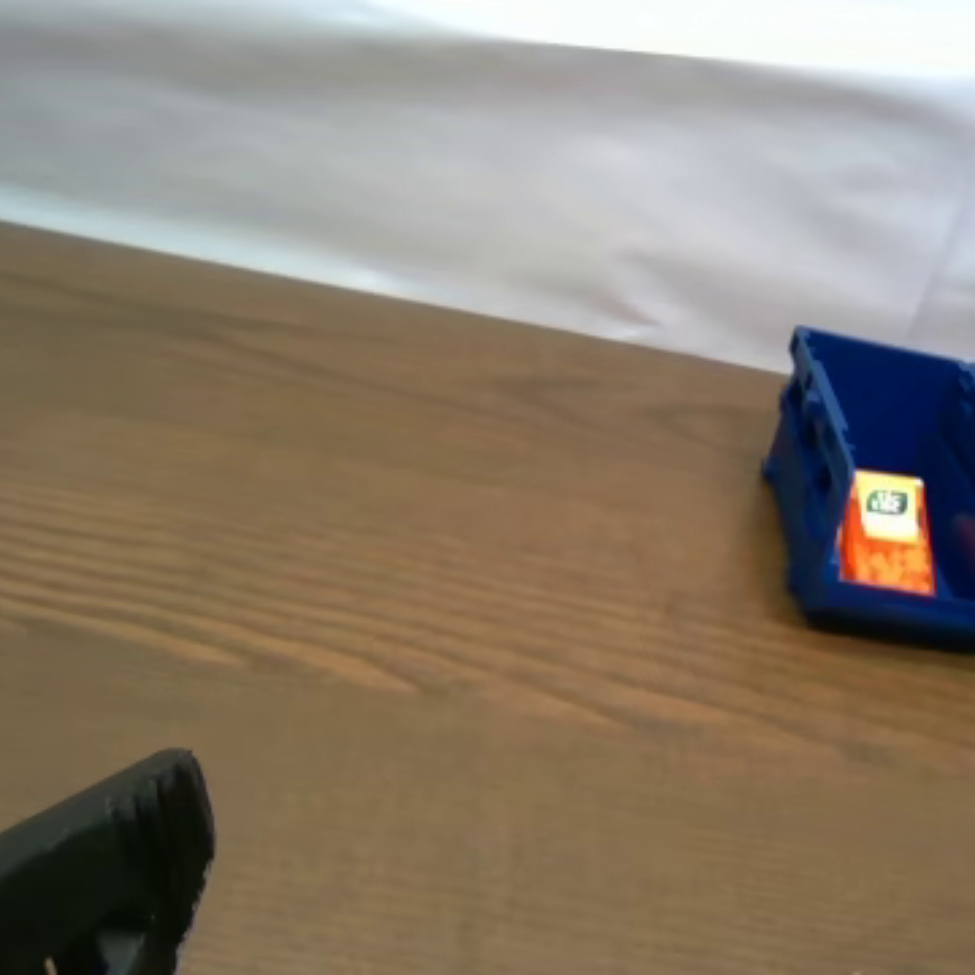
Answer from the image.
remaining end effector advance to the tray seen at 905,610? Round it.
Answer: Estimated 25 cm.
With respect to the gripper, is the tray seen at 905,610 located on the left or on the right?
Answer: From what I can see, right.
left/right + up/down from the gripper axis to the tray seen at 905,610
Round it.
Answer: Move 11 cm to the right and 14 cm down.
